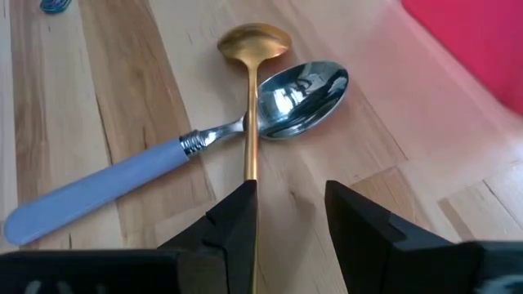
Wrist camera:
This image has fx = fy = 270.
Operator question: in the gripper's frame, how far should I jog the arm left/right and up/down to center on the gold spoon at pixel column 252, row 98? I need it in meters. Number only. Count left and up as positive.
0.017, 0.033
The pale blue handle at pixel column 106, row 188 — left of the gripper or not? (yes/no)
yes
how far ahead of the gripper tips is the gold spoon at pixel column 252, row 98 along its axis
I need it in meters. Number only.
0.034
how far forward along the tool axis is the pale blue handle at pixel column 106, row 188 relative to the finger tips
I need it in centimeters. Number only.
0.9
